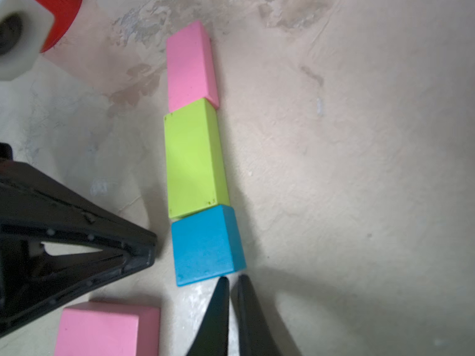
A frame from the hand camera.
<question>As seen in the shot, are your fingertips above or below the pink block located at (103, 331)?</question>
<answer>Above</answer>
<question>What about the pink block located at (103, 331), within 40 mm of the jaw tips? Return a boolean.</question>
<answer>False</answer>
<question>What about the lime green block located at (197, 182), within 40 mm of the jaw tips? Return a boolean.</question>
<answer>False</answer>
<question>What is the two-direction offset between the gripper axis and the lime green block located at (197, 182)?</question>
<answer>Left by 20 mm; up by 36 mm</answer>
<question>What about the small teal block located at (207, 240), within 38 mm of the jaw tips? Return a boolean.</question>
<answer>True</answer>
